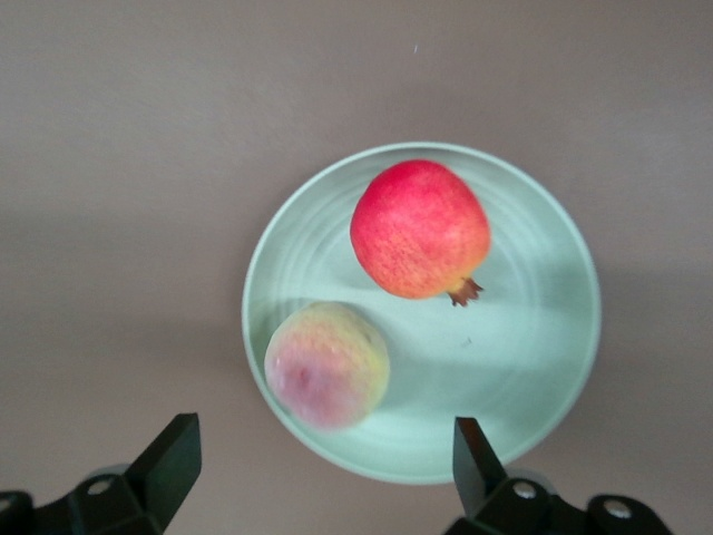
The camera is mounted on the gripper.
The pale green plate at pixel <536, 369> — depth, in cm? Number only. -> 29.0
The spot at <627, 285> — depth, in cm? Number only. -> 29.1
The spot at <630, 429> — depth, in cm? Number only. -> 30.8
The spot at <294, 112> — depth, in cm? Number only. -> 28.7
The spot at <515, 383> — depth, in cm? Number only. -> 29.6
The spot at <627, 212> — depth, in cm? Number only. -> 28.3
